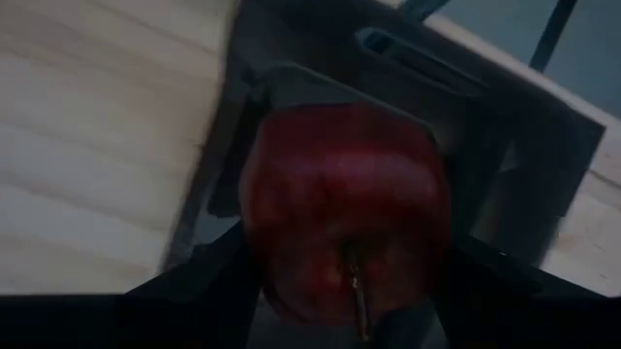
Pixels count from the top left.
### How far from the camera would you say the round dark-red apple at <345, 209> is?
around 3 in

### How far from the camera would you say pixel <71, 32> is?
around 6 in

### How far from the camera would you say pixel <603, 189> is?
around 9 in

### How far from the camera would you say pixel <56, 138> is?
around 6 in

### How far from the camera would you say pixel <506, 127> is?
around 7 in

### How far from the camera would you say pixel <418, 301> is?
around 3 in

